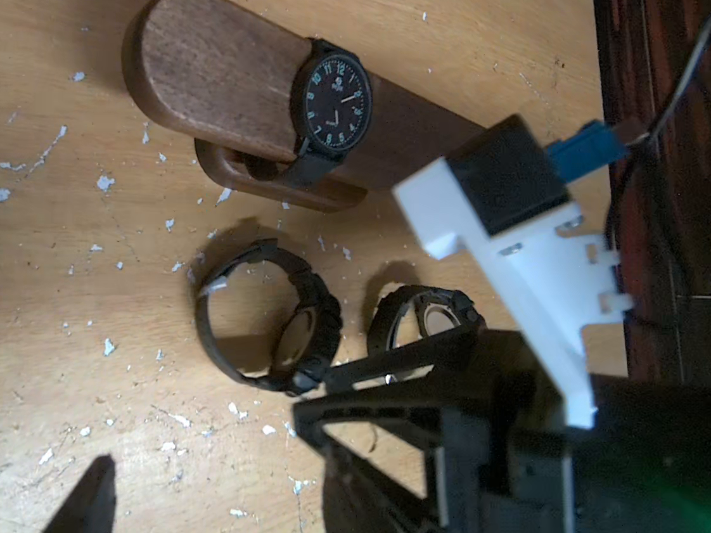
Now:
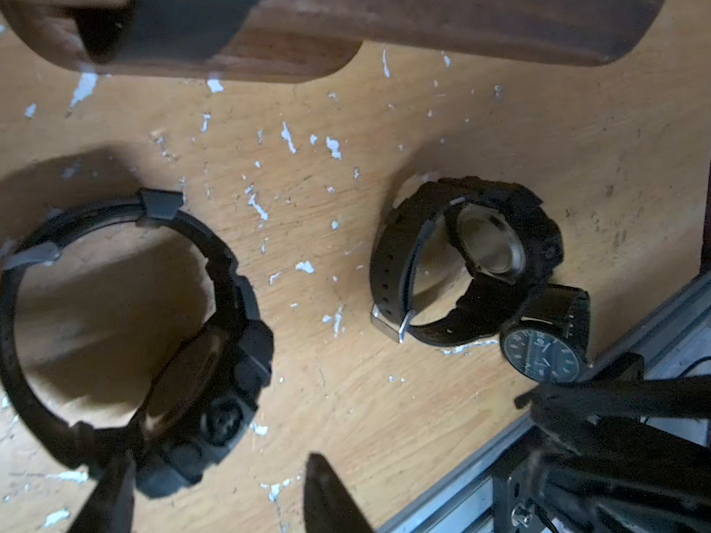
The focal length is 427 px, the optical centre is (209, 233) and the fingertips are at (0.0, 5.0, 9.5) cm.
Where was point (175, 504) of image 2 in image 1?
[234, 467]
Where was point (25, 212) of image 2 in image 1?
[187, 251]
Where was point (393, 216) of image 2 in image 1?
[382, 302]
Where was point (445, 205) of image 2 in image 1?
[415, 295]
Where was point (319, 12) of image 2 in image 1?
[353, 174]
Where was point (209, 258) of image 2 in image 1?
[295, 274]
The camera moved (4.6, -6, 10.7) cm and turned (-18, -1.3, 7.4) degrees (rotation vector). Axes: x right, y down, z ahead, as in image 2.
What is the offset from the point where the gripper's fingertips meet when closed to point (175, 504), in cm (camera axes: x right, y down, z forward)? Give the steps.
Match in image 1: (234, 467)
Lens distortion: small
Corrected for the turn = (234, 467) rotated by (18, 1.3, -7.4) degrees = (259, 309)
Disparity in y = 309 - 504 = -195 px
Pixels from centre = 309 - 233 = 76 px
Depth = (focal length * move down - pixels from centre * move ahead) / disparity = (427 * (-6) - 76 * 10.7) / (-195) = (-2562 - 813.2) / (-195) = -3375.2 / (-195) = 17.3 cm
Right of the camera: about -1.4 cm
Down from the camera: about 10.3 cm
Offset = (right, down, depth) - fingertips = (-1.4, 10.3, 17.3) - (0.0, 5.0, 9.5) = (-1.4, 5.3, 7.8) cm
Is that point where the fingertips would close? no
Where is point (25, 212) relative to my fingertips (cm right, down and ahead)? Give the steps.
Match in image 1: (187, 251)
Lens distortion: small
Corrected for the turn = (187, 251) rotated by (18, 1.3, -7.4) degrees = (190, 117)
Disparity in x = 190 - 25 = 165 px
Pixels from centre = 190 - 209 = -19 px
Depth = (focal length * move right - pixels from centre * move ahead) / disparity = (427 * 4.6 - (-19) * 10.7) / 165 = (1964.2 - (-203.3)) / 165 = 2167.5 / 165 = 13.1 cm
Right of the camera = (x - centre x) * depth / focal length = (25 - 209) * 13.1 / 427 = -5.6 cm
Down from the camera = (y - centre y) * depth / focal length = (212 - 233) * 13.1 / 427 = -0.6 cm
Offset = (right, down, depth) - fingertips = (-5.6, -0.6, 13.1) - (0.0, 5.0, 9.5) = (-5.6, -5.6, 3.6) cm
Is that point where the fingertips would close? no
